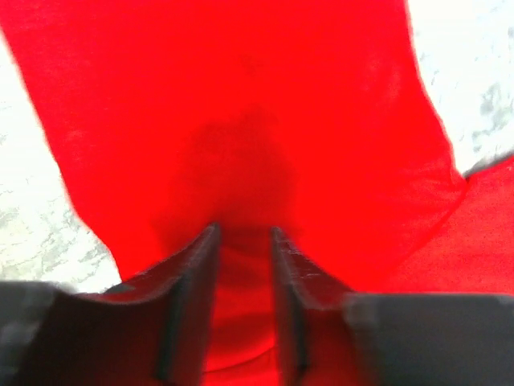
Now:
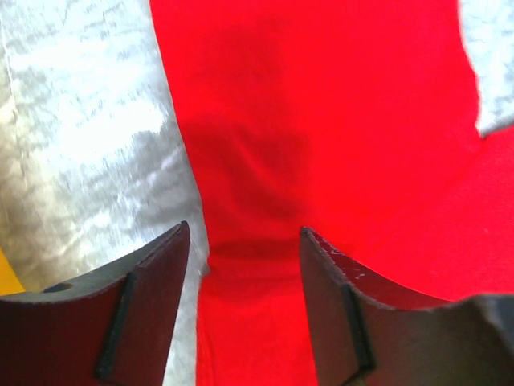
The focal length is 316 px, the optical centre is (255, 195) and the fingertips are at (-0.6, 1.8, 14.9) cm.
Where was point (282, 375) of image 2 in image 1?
out of view
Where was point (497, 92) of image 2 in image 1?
[474, 125]
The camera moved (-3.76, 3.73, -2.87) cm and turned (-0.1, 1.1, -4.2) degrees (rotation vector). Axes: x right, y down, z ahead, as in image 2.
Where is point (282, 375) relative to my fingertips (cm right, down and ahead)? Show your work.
Match in image 1: out of view, so can't triangulate
Estimated depth ≈ 21.7 cm
Right of the camera = (x - centre x) × depth / focal length = (282 - 255) × 21.7 / 316 = 1.9 cm
Down from the camera = (y - centre y) × depth / focal length = (375 - 195) × 21.7 / 316 = 12.4 cm
From the fingertips = (right, down, depth) - fingertips = (1.9, 12.4, 21.7) - (-0.6, 1.8, 14.9) = (2.5, 10.6, 6.8) cm
Would closing now pinch that exact spot? no
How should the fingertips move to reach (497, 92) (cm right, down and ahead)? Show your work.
Match in image 1: (474, 125)
Lens distortion: small
Without the rotation = (474, 125) rotated by (0.1, -1.1, 4.2) degrees = (470, 141)
Disparity in y = 141 - 92 = 49 px
Pixels from centre = 141 - 195 = -54 px
Depth = (focal length × move down - pixels from centre × move ahead) / disparity = (316 × 3.73 - (-54) × (-2.87)) / 49 = (1178.68 - 154.98) / 49 = 1023.7 / 49 = 20.9 cm
Right of the camera ≈ 16.3 cm
Down from the camera ≈ -6.9 cm
From the fingertips = (right, down, depth) - fingertips = (16.3, -6.9, 20.9) - (-0.6, 1.8, 14.9) = (16.9, -8.7, 6.0) cm
Would closing now pinch that exact spot? no
